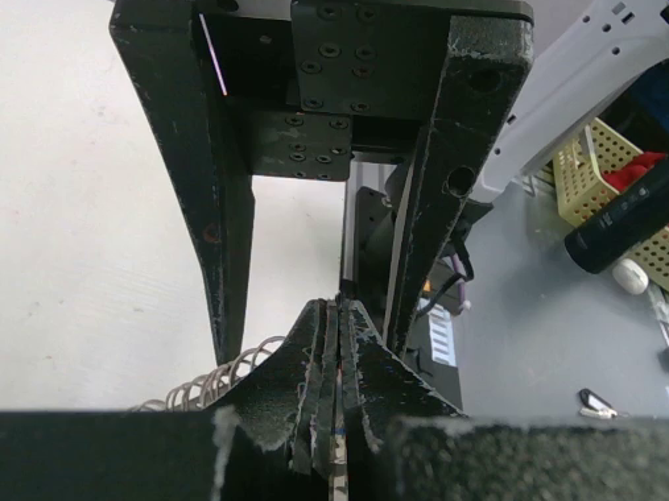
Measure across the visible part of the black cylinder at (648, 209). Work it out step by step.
Actual size ~ 6.6 cm
Edges: (631, 185), (662, 228)
Size in pixels = sqrt((662 - 631)**2 + (228 - 185)**2) = 53 px
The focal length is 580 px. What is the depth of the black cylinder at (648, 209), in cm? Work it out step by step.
Distance = focal length * actual size / size in pixels = 580 * 6.6 / 53 = 72.2 cm
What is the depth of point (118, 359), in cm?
40.9
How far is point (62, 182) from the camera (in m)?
0.475
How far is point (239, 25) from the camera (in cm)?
15.6
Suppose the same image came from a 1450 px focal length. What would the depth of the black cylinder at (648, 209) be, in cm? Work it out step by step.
Distance = focal length * actual size / size in pixels = 1450 * 6.6 / 53 = 180.6 cm
